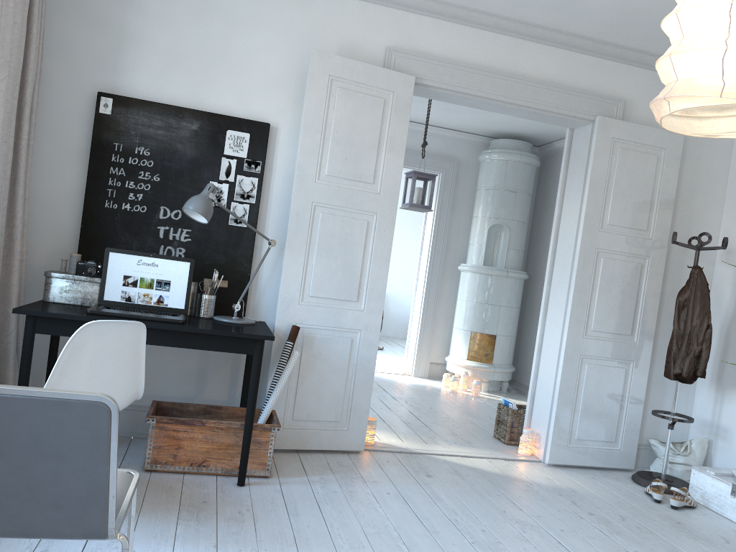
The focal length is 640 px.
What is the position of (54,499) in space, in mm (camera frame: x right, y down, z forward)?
(-701, 473, 1424)

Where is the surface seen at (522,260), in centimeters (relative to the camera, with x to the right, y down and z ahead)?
(169, -30, 699)

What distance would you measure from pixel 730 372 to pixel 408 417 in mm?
2327

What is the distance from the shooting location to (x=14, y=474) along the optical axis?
4.56ft

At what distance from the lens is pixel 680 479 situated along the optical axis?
424 centimetres

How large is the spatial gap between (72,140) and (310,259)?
147cm

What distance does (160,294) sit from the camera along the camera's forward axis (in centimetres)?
333

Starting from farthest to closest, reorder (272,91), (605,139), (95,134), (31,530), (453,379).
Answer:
(453,379)
(605,139)
(272,91)
(95,134)
(31,530)

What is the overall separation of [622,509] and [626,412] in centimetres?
95

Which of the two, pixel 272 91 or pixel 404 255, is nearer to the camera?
pixel 272 91

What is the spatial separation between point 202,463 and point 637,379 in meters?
2.93

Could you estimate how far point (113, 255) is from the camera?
3261 millimetres

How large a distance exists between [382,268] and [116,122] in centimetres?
172

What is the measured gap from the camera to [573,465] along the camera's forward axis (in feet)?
14.3

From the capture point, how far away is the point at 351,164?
3.78 m

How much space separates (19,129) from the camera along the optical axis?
3.20m

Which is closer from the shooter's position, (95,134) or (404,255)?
(95,134)

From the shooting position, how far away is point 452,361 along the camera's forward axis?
6963 mm

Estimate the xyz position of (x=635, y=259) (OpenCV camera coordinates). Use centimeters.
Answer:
(182, -19, 432)

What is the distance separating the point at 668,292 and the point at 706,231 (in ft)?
1.71

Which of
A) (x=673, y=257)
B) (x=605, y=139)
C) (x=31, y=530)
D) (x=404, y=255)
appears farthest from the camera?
(x=404, y=255)

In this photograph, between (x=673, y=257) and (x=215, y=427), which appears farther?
(x=673, y=257)

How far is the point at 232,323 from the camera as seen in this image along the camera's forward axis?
341 cm
